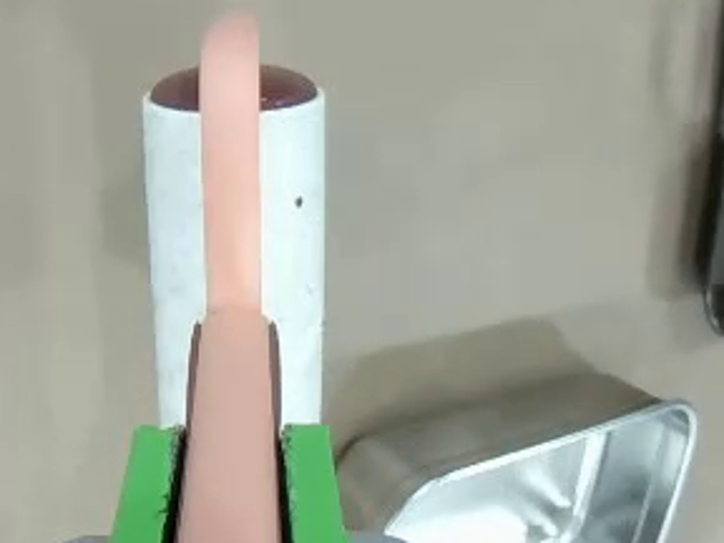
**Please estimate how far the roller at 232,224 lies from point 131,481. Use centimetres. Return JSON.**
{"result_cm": 5.8}

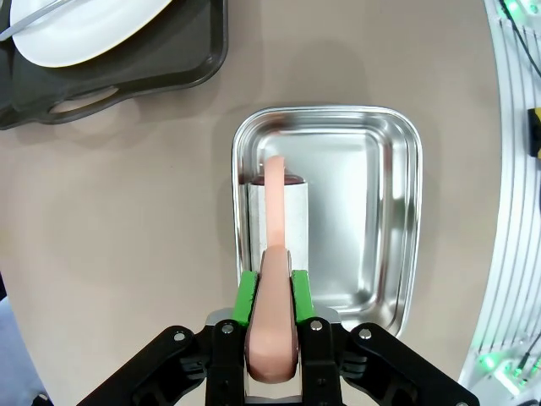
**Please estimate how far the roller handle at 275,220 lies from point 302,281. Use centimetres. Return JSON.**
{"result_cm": 5.0}

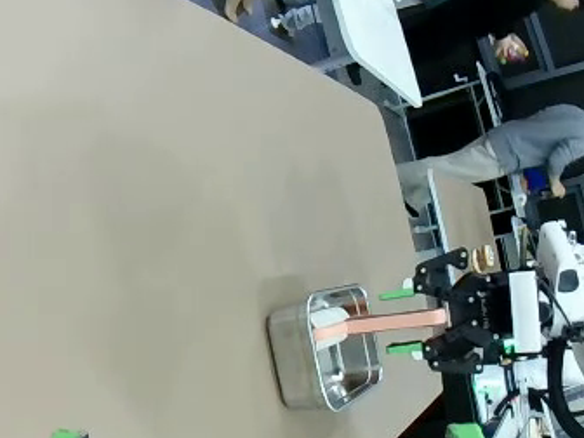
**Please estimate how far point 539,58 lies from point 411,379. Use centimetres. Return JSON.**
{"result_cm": 382.9}

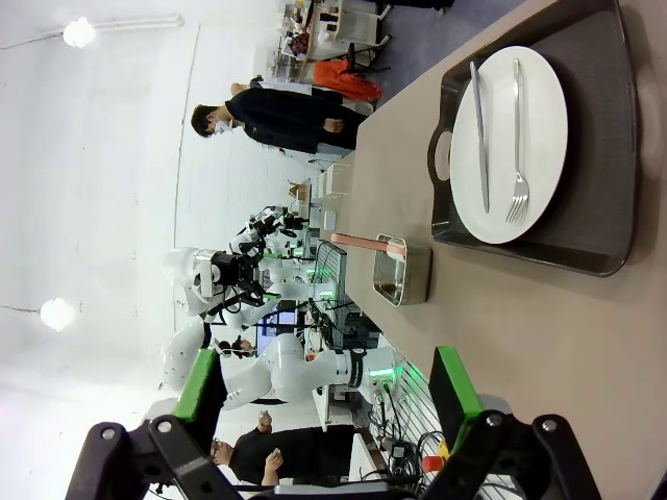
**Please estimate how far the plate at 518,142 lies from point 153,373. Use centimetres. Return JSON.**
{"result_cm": 472.2}

